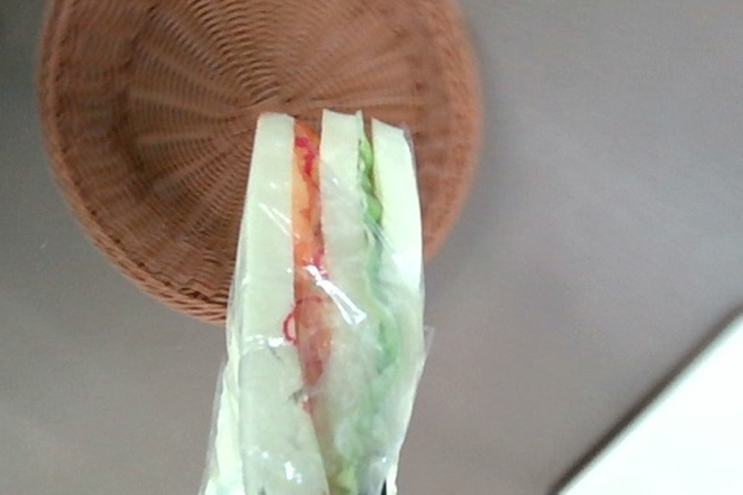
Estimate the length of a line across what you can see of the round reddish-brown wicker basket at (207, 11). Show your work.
Physical span ≈ 29.1 cm
Opposite edges: (48, 149), (461, 20)
Apparent span = √((461 - 48)² + (149 - 20)²) = 433 px
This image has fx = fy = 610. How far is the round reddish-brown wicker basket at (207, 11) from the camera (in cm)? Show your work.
Depth = focal length · physical span / apparent span = 610 · 29.1 / 433 = 41.0 cm
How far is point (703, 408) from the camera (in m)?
0.490
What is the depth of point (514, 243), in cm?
46.5
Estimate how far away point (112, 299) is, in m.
0.497
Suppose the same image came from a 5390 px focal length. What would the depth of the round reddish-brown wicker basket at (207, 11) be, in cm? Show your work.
Depth = focal length · physical span / apparent span = 5390 · 29.1 / 433 = 362.2 cm
